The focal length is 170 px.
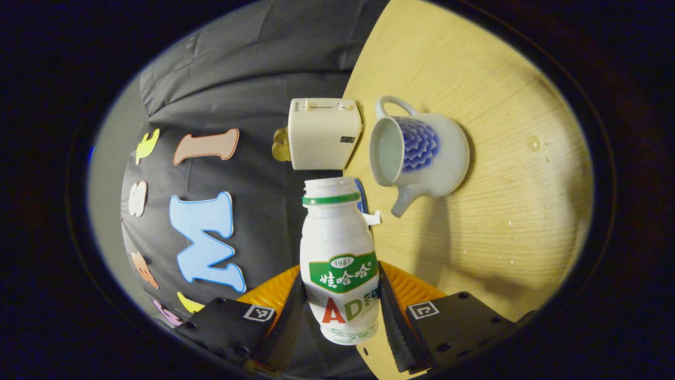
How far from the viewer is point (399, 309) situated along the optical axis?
6.7 cm

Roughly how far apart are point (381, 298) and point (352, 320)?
3.0 cm

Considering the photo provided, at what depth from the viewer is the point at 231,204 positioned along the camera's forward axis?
0.423 metres

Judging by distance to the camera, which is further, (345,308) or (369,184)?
(369,184)

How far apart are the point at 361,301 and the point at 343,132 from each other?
0.321m

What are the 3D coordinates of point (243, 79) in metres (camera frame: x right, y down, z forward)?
(-0.388, -0.531, 0.459)

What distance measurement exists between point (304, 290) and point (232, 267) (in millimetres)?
446

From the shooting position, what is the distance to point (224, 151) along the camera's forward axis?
0.456 meters

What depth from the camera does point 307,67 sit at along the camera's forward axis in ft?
1.528

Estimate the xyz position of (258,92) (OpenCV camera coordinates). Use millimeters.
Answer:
(-312, -446, 493)

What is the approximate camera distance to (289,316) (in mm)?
64

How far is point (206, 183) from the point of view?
1.382ft

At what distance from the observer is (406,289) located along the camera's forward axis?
85 mm

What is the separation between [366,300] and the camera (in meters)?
0.094

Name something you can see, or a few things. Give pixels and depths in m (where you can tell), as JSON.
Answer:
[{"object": "toaster", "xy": [323, 134], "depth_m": 0.319}, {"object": "open teapot", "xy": [422, 156]}, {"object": "water bottle", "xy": [339, 263]}, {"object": "wooden table", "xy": [500, 211]}]

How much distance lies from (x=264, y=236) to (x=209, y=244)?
199 mm

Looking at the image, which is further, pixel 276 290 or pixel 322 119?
pixel 322 119

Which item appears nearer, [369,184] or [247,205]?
[369,184]
